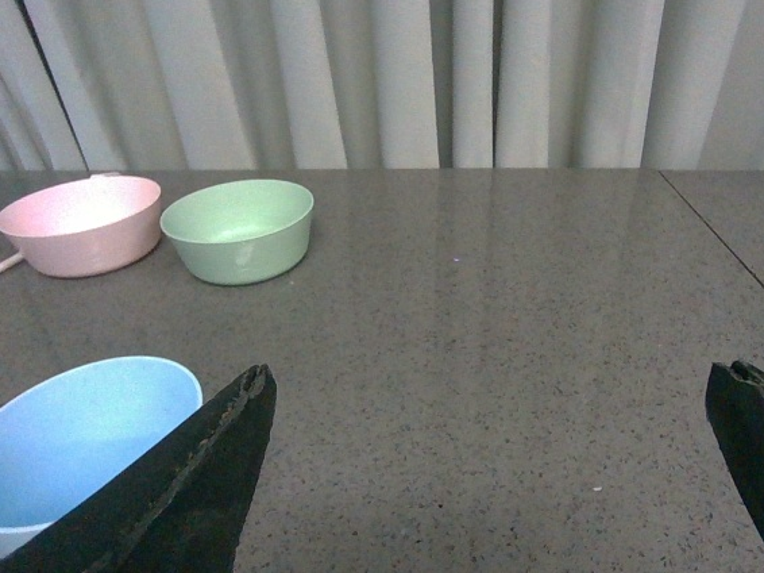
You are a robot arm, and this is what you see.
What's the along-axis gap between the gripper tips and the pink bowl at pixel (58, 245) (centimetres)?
27 centimetres in the pointing direction.
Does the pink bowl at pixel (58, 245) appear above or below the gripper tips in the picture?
In the picture, the pink bowl at pixel (58, 245) is above the gripper tips.
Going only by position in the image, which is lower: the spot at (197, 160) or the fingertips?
The fingertips are lower in the image.
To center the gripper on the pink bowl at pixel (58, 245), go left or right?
Left, as far as I can tell.
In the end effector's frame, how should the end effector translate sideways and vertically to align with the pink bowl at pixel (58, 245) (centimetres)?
It's 29 centimetres left and 12 centimetres down in the gripper's frame.
